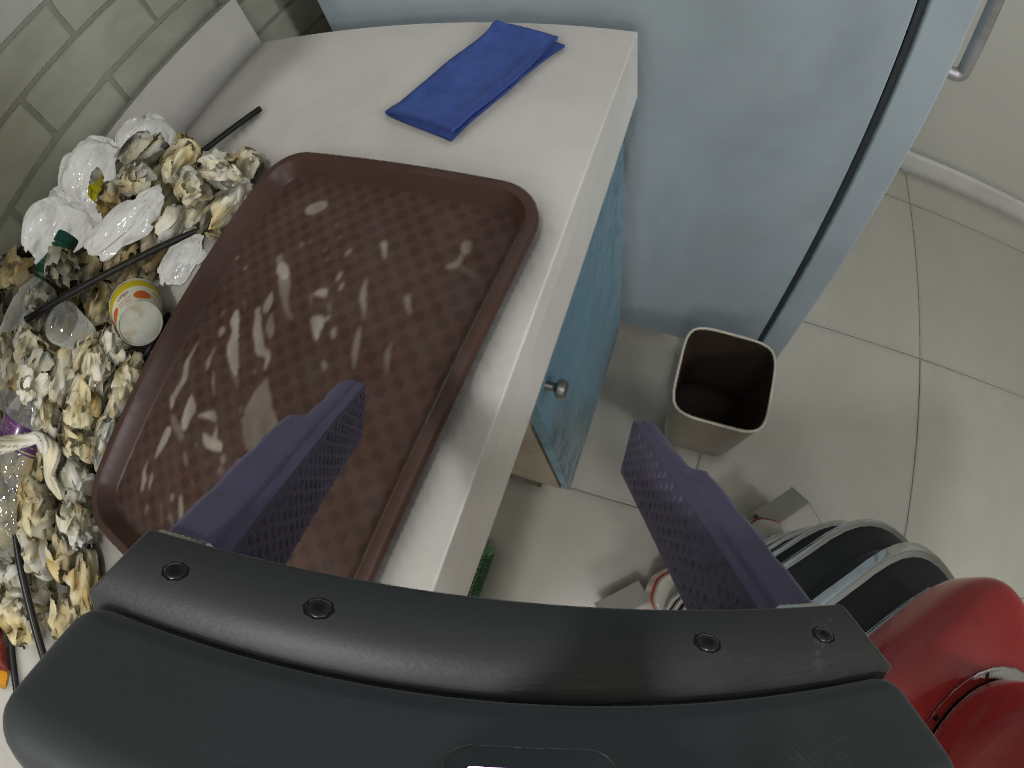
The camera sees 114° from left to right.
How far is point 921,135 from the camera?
47.30 inches

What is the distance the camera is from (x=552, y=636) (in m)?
0.068

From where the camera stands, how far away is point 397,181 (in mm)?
424

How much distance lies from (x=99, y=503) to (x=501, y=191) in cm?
45.1

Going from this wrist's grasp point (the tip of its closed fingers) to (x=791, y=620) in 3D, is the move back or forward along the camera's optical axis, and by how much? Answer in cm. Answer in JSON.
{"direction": "back", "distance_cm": 13.2}

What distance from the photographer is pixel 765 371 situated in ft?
3.269

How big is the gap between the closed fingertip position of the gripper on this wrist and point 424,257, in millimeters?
233

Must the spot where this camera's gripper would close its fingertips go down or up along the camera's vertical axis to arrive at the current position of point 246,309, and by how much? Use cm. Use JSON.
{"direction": "up", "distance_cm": 8.5}

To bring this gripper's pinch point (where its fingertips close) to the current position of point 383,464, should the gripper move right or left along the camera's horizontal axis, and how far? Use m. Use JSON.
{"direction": "left", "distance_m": 0.081}

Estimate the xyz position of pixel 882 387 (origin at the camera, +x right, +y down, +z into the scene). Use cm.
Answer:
(99.8, 0.9, 114.4)

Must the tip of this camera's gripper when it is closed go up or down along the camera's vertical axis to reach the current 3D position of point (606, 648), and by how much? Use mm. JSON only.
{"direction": "down", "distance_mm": 20}

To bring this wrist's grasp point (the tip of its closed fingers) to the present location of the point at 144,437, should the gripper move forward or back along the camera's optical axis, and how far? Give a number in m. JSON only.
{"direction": "forward", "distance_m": 0.181}

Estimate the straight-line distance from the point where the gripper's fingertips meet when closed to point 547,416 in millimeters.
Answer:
425

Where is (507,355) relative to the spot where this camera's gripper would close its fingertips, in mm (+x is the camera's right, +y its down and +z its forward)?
(3, -38, 151)

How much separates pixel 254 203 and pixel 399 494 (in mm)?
337

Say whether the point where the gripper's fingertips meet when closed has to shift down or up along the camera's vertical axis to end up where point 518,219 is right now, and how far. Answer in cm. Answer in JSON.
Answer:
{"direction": "up", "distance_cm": 14.6}

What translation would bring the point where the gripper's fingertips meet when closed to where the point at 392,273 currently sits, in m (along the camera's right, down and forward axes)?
(-0.089, -0.106, 0.190)

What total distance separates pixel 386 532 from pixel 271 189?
0.365m

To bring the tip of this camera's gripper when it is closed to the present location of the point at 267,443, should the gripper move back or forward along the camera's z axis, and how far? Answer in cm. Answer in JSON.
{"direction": "back", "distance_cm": 7.4}

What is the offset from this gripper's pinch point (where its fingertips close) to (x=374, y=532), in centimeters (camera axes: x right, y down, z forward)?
(-8.3, 7.7, 10.8)
